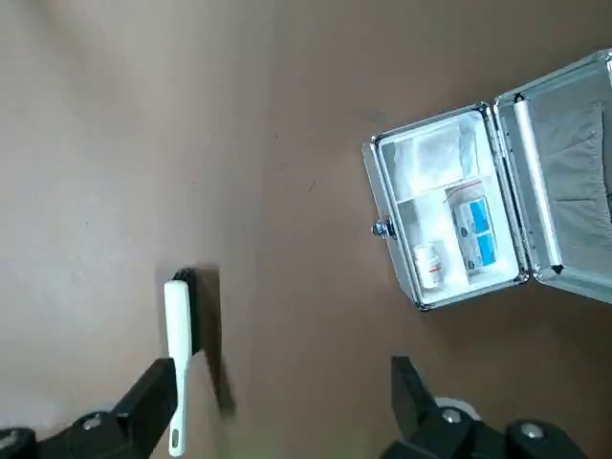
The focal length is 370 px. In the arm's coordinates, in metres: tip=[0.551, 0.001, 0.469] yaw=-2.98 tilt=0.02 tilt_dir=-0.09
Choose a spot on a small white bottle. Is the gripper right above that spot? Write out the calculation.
Small white bottle: at (427, 258)
Spot straight below the gripper: (309, 233)
Gap right in the image ≈ 0.163 m
Gap up in the image ≈ -0.024 m
Image right, in the arm's axes = (cos(yaw), sin(yaw)) = (cos(-2.98), sin(-2.98)) = (-0.987, -0.161)
Image up, in the arm's axes = (-sin(yaw), cos(yaw)) = (0.161, -0.987)
Move = gap right * image right + gap up * image up = 0.163 * (-0.987, -0.161) + (-0.024) * (0.161, -0.987) = (-0.165, -0.003) m
New position = tip + move = (0.551, 0.001) + (-0.165, -0.003) = (0.386, -0.002) m
Distance to move = sqrt((-0.165)^2 + (-0.003)^2) = 0.165 m
Lined up (within 0.02 m)? 0.165 >= 0.02, so no
